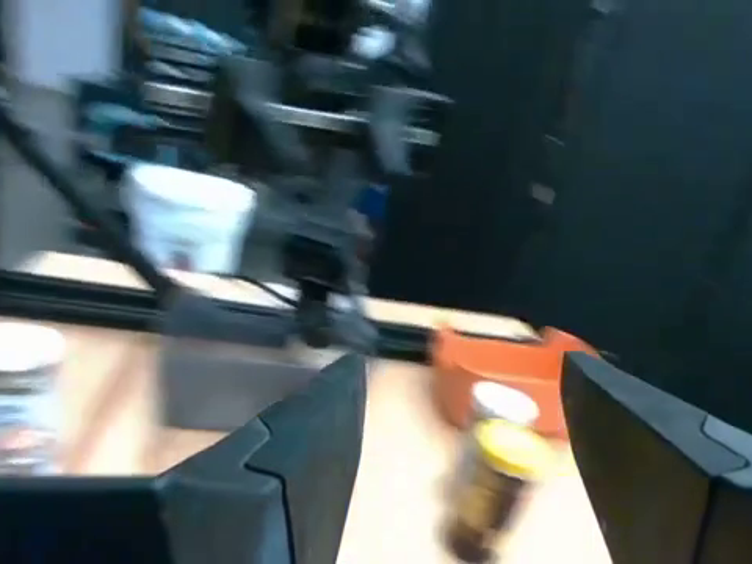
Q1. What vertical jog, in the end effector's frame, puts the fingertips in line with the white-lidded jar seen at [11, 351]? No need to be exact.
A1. Down by 4 inches.

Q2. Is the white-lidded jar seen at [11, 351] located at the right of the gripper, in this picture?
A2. No.

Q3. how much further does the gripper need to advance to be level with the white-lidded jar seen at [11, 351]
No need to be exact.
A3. Around 8 inches.

